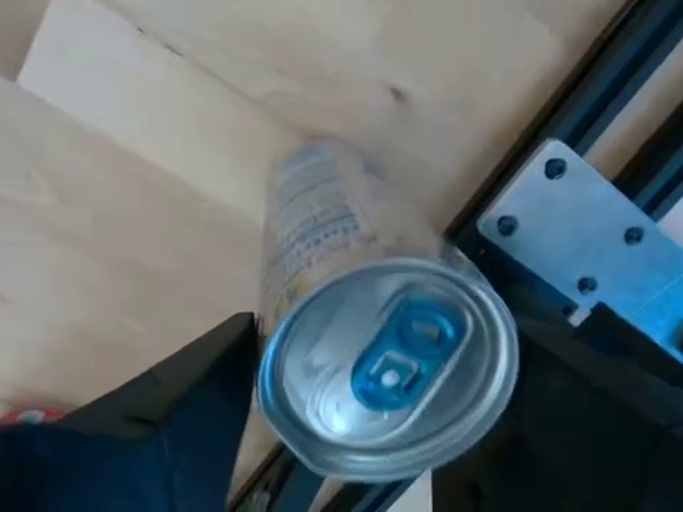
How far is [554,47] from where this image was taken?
195 mm

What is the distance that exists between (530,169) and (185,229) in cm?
15.2

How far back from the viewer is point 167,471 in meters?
0.061

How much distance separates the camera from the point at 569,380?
0.273 ft

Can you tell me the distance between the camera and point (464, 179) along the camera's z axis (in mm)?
214

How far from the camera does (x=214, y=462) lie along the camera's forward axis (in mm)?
77

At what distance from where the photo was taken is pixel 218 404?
0.077 m

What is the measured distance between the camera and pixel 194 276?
22.4 centimetres

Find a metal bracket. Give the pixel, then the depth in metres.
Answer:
(598, 243), 0.199 metres

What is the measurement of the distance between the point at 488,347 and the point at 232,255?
0.161 m

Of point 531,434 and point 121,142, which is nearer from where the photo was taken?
point 531,434

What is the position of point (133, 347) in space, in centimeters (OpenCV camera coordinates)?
(-10.6, 4.7, 23.6)

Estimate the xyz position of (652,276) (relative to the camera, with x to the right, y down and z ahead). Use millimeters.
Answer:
(138, 9, 204)

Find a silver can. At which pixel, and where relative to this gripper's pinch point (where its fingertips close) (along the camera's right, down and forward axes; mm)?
[383, 361], offset (-3, 0, -29)

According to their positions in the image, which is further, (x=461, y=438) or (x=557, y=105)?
(x=557, y=105)

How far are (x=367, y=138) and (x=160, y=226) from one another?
0.339ft

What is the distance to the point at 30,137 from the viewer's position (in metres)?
0.196

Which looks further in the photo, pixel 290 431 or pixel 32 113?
pixel 32 113

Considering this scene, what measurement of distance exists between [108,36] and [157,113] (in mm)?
33
